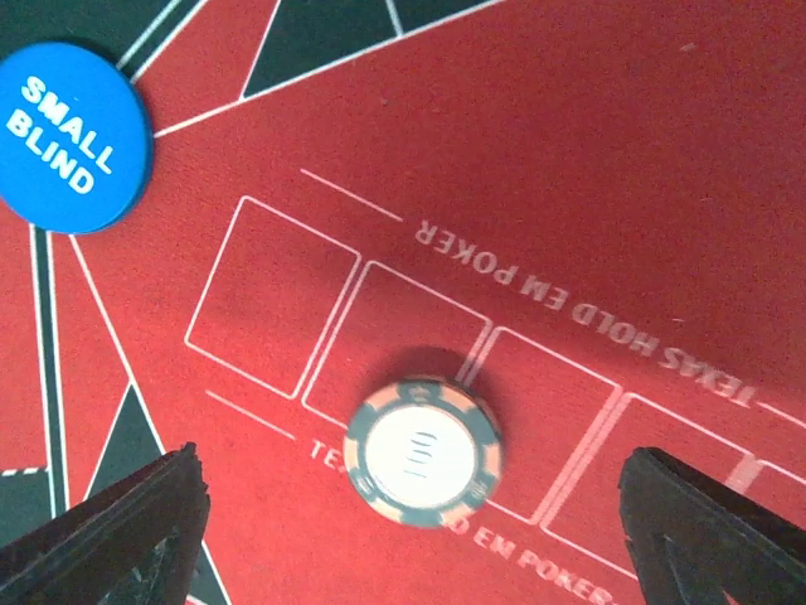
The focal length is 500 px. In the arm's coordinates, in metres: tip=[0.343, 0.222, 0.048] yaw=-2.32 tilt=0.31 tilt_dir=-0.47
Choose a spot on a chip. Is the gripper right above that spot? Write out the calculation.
Chip: at (423, 460)
Spot straight below the gripper: (421, 419)
Offset right in the picture ≈ 0.000 m
Offset up in the picture ≈ -0.011 m
Picture right, in the arm's axes = (cos(yaw), sin(yaw)) = (cos(-2.32), sin(-2.32)) = (-0.681, -0.732)
Picture up, in the arm's axes = (-sin(yaw), cos(yaw)) = (0.732, -0.681)
Move = offset right × picture right + offset up × picture up = 0.000 × (-0.681, -0.732) + (-0.011) × (0.732, -0.681) = (-0.008, 0.007) m
Target = tip + move = (0.343, 0.222) + (-0.008, 0.007) = (0.335, 0.229) m
Length of the move = √((-0.008)² + 0.007²) = 0.011 m
Lined up (within 0.02 m)? 0.011 < 0.02, so yes
